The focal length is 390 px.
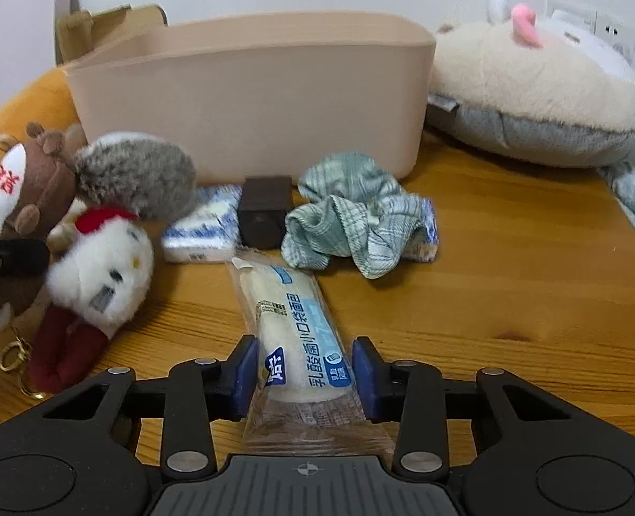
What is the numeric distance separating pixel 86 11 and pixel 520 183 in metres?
0.73

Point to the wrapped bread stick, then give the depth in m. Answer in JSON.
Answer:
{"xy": [293, 324], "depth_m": 0.165}

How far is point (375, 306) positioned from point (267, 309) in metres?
0.07

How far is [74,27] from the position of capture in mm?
495

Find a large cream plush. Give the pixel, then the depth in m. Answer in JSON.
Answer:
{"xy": [537, 95], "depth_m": 0.263}

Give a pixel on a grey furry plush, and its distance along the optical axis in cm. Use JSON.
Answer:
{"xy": [134, 175], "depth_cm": 21.5}

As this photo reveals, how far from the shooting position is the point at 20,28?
48.8 cm

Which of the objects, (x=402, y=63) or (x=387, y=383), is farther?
(x=402, y=63)

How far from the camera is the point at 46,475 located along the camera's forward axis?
1.76 inches

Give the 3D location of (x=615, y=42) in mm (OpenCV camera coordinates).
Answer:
(471, -335, 422)

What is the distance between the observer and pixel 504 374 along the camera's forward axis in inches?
3.49

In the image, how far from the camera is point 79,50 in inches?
20.69

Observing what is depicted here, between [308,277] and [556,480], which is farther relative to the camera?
[308,277]

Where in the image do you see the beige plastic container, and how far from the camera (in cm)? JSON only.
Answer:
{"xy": [256, 95], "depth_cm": 24.8}

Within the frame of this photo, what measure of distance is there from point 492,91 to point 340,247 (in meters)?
0.20

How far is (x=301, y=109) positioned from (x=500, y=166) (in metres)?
0.20

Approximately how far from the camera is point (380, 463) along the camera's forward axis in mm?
60

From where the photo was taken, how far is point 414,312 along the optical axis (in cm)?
21.5

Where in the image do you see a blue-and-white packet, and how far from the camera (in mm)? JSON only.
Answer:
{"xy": [203, 228], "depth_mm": 248}

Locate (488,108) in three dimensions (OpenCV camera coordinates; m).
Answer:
(0.145, -0.125, 0.297)

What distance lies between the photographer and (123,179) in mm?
212

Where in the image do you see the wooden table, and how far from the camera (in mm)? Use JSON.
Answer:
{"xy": [521, 286], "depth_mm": 227}

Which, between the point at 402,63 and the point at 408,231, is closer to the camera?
the point at 408,231
